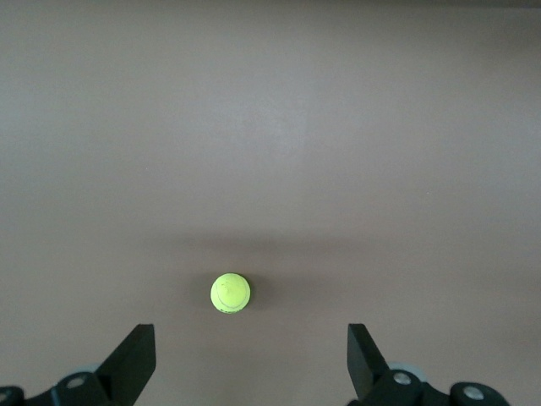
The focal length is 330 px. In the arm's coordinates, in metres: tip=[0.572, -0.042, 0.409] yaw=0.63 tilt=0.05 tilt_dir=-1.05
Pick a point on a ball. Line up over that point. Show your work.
Ball: pixel (230, 292)
Where the gripper would land: (268, 210)
Offset right in the picture ≈ -0.063 m
Offset up in the picture ≈ -0.125 m
Picture right, in the arm's axes = (cos(yaw), sin(yaw)) = (cos(0.63), sin(0.63)) = (0.808, 0.589)
Picture up, in the arm's axes = (-sin(yaw), cos(yaw)) = (-0.589, 0.808)
Move = offset right × picture right + offset up × picture up = -0.063 × (0.808, 0.589) + (-0.125) × (-0.589, 0.808) = (0.023, -0.138) m
Target = tip + move = (0.572, -0.042) + (0.023, -0.138) = (0.595, -0.180) m
Distance to move = √(0.023² + (-0.138)²) = 0.140 m
Lined up already (within 0.02 m)? 0.140 ≥ 0.02, so no
